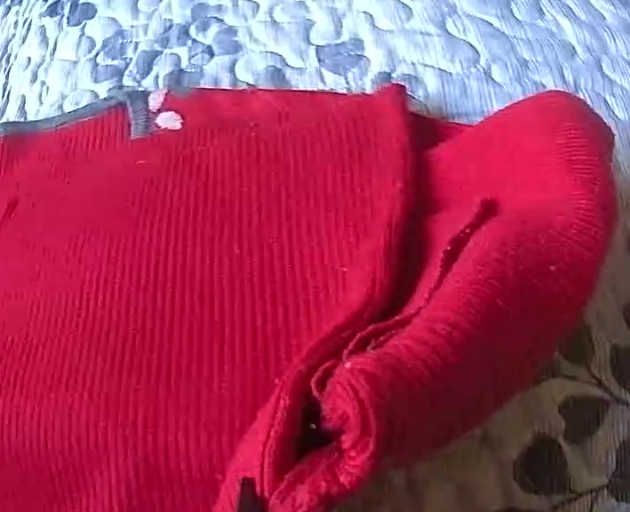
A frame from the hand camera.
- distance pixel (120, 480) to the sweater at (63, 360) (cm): 5.1
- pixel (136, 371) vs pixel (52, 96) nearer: pixel (136, 371)
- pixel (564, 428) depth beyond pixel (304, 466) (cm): 5.9
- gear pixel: not found
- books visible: no
